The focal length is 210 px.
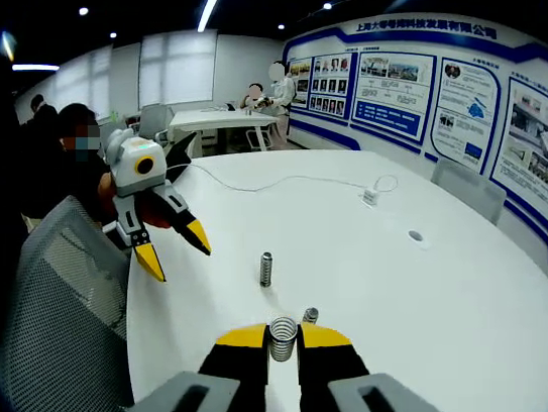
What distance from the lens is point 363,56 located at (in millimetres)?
2196

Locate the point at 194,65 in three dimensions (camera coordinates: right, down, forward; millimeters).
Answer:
(-1694, -2997, 3549)

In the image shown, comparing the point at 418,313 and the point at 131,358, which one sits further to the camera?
the point at 418,313

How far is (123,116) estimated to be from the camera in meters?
3.357

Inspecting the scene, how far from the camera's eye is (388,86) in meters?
2.014

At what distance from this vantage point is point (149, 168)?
9.38 inches

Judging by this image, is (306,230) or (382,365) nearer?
(382,365)

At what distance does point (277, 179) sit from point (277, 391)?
0.561 meters

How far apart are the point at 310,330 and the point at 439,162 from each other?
1.129m

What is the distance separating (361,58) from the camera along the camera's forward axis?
7.332ft

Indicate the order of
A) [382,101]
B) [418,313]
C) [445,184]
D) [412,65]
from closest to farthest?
[418,313], [445,184], [412,65], [382,101]

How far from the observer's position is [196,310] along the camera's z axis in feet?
0.813

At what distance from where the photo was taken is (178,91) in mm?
3694

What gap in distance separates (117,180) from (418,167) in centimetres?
249.2

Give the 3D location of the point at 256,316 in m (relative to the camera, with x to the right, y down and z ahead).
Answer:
(-0.024, 0.142, 0.249)

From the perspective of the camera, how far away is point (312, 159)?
873 millimetres

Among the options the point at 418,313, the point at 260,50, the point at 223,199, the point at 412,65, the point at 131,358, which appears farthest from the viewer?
the point at 260,50

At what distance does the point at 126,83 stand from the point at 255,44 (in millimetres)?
2897

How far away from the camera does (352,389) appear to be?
0.137ft

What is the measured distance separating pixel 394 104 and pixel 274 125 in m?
1.561

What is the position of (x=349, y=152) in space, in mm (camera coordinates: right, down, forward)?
(397, -287, 1058)

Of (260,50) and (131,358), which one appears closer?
(131,358)

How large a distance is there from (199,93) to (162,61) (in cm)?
117.6
